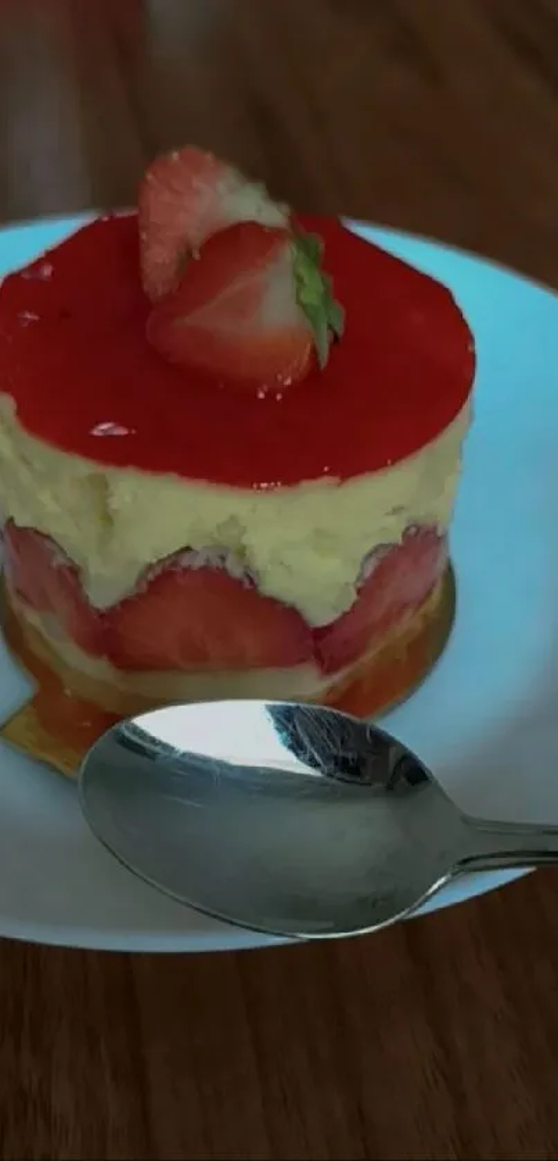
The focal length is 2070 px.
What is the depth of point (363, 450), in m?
0.30
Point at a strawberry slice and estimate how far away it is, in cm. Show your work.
Position in the image: (205, 624)
Endpoints: (112, 619), (309, 631)
Size in pixels = √((309 − 112)² + (631 − 619)²) = 197 px
True size ≈ 3.0 cm
Distance from the camera = focal length × true size ÷ size in pixels = 2070 × 3.0 ÷ 197 = 31.5 cm
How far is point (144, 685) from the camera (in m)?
0.32
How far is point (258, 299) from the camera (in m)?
0.31
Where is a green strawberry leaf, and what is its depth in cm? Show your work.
Position in the image: (316, 295)
Endpoints: (302, 234), (324, 366)
Size in pixels = √((324 − 302)² + (366 − 234)²) = 134 px
True size ≈ 2.0 cm
Distance from the camera = focal length × true size ÷ size in pixels = 2070 × 2.0 ÷ 134 = 30.9 cm
